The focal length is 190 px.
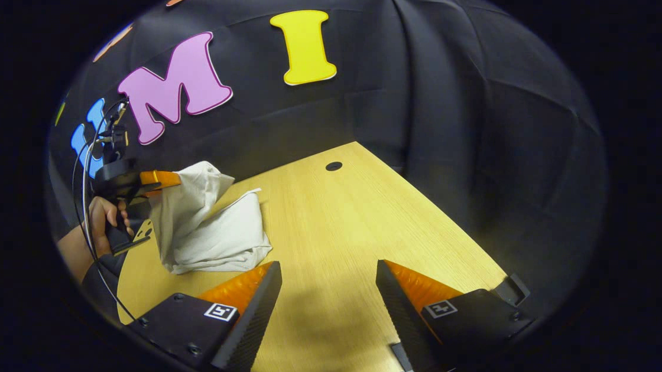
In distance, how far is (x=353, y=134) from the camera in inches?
28.46

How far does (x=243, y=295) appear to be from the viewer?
0.089 metres

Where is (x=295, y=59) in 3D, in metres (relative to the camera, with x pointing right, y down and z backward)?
(-0.106, -0.436, -0.450)

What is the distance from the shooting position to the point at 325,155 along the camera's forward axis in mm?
701

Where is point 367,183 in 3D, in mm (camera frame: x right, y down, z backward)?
(96, -6, -493)

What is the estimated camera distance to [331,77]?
53.2cm

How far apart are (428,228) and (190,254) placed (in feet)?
1.800

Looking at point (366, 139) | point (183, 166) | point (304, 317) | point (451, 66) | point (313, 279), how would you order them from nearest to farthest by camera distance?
point (304, 317) → point (313, 279) → point (451, 66) → point (183, 166) → point (366, 139)

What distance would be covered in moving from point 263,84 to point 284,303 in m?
0.629

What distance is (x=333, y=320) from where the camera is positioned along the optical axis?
0.219 meters

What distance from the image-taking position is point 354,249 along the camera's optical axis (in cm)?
33.4

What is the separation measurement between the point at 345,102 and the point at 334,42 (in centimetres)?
25.8

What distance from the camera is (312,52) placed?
0.448 meters

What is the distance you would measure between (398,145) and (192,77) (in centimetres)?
81.6

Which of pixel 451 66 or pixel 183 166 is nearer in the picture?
pixel 451 66

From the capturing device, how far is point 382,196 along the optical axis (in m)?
0.435

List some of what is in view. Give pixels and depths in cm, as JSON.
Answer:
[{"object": "trousers", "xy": [207, 226], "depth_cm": 43.3}]

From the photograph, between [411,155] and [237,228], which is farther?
[411,155]
